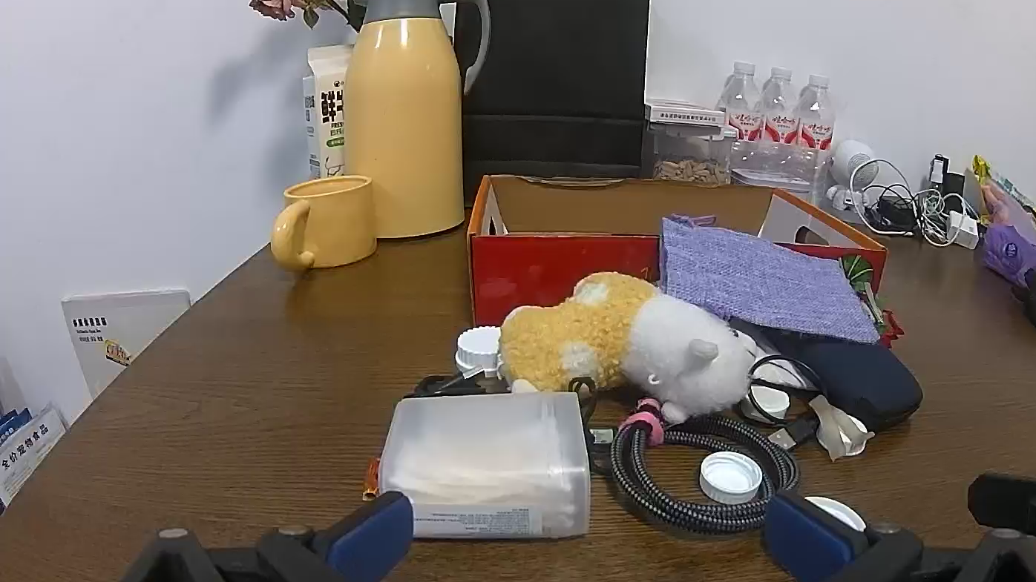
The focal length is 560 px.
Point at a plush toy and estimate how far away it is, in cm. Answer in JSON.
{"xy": [616, 331], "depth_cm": 29.4}
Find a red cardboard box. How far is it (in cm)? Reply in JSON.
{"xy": [538, 237], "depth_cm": 36.0}
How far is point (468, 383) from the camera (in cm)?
30.2
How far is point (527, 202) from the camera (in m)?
0.567
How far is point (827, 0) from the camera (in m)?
0.688
